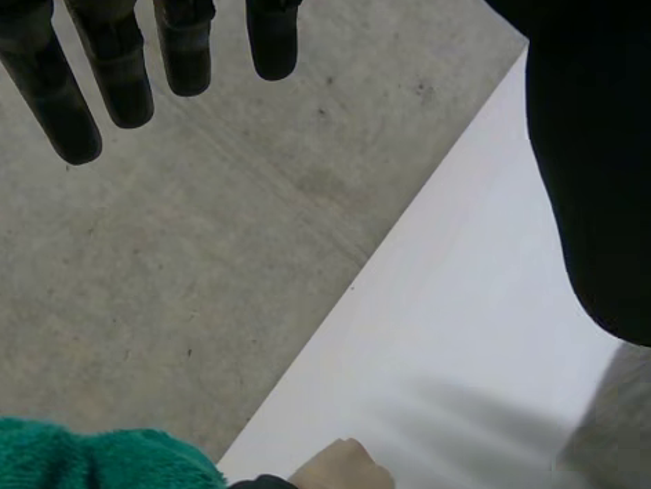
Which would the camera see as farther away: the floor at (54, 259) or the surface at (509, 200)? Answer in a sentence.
Seen from the camera, of the floor at (54, 259) and the surface at (509, 200) the further one is the floor at (54, 259).
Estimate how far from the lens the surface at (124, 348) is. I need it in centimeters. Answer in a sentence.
The surface at (124, 348) sits 55.3 cm from the camera.
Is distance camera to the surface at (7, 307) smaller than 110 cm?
yes
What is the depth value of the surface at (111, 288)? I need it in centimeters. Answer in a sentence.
The distance from the camera to the surface at (111, 288) is 55.2 cm.
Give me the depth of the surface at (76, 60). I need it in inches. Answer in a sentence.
From the viewpoint of this photo, the surface at (76, 60) is 21.8 in away.
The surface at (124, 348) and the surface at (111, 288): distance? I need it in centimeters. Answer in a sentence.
A string stretched from the surface at (124, 348) to the surface at (111, 288) would measure 6.6 cm.
